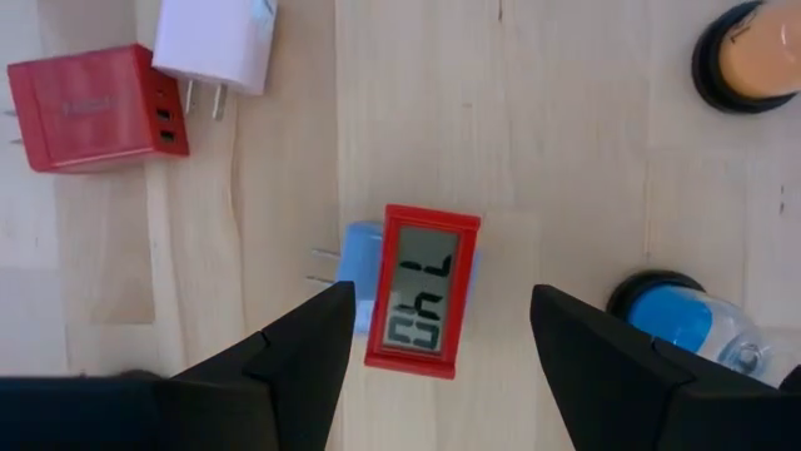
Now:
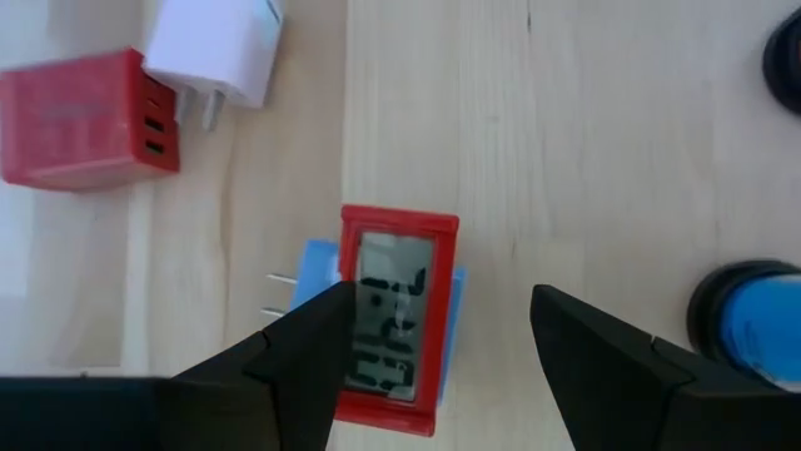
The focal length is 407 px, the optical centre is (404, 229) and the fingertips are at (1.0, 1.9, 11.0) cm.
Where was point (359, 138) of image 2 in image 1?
[352, 123]
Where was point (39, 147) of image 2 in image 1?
[60, 138]
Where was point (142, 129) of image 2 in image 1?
[155, 121]
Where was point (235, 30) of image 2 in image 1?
[236, 29]
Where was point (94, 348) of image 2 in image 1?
[128, 309]
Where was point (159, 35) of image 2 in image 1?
[164, 34]
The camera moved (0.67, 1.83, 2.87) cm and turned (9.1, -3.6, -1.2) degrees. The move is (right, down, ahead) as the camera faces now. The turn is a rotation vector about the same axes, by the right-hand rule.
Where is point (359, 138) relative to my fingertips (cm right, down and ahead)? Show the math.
In image 1: (352, 123)
Lens distortion: small
Corrected for the turn = (352, 123) rotated by (-9.1, 3.6, 1.2) degrees = (380, 189)
Parallax in y = 189 - 138 = 51 px
Pixels from centre = 189 - 229 = -40 px
Depth = (focal length · move down - pixels from centre · move ahead) / parallax = (407 · 1.83 - (-40) · 2.87) / 51 = (744.81 - (-114.8)) / 51 = 859.61 / 51 = 16.9 cm
Right of the camera = (x - centre x) · depth / focal length = (359 - 404) · 16.9 / 407 = -1.9 cm
Down from the camera = (y - centre y) · depth / focal length = (138 - 229) · 16.9 / 407 = -3.8 cm
Offset = (right, down, depth) - fingertips = (-1.9, -3.8, 16.9) - (1.0, 1.9, 11.0) = (-2.9, -5.7, 5.9) cm
Between the fingers? no
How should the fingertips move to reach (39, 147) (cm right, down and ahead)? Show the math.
In image 1: (60, 138)
Lens distortion: small
Corrected for the turn = (60, 138) rotated by (-9.1, 3.6, 1.2) degrees = (110, 200)
Parallax in x = 110 - 39 = 71 px
Pixels from centre = 110 - 404 = -294 px
Depth = (focal length · move right - pixels from centre · move ahead) / parallax = (407 · 0.67 - (-294) · 2.87) / 71 = (272.69 - (-843.78)) / 71 = 1116.47 / 71 = 15.7 cm
Right of the camera ≈ -14.3 cm
Down from the camera ≈ -3.3 cm
Offset = (right, down, depth) - fingertips = (-14.3, -3.3, 15.7) - (1.0, 1.9, 11.0) = (-15.3, -5.2, 4.7) cm
Between the fingers? no
